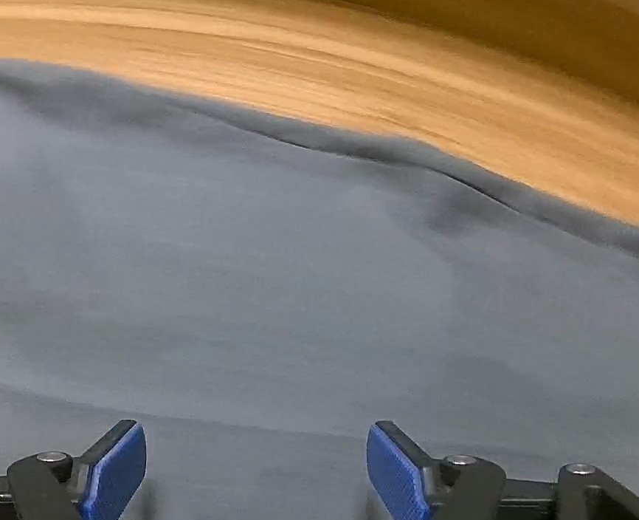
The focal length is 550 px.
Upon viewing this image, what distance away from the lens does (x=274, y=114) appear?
0.261m

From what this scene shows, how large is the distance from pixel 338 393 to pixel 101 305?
3.47 inches

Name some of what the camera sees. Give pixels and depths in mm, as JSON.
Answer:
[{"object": "table", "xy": [419, 54], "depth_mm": 354}]

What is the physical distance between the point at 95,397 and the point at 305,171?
0.441 feet

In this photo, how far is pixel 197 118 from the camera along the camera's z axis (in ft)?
0.838

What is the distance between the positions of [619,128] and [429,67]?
0.153 m

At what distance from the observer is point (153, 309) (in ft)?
0.608

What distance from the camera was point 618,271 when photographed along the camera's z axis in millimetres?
246

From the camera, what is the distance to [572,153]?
1.031ft

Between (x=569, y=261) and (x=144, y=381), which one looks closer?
(x=144, y=381)

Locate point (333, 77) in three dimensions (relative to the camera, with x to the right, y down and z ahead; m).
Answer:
(0.010, -0.108, 0.312)

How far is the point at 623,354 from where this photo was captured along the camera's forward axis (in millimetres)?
213

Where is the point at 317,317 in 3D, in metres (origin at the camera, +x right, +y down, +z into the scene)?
(-0.001, 0.020, 0.196)

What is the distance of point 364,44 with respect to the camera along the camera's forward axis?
0.348 metres

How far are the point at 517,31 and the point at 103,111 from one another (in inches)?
12.75

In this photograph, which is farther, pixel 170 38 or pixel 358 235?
pixel 170 38

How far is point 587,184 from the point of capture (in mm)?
295

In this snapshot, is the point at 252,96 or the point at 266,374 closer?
the point at 266,374
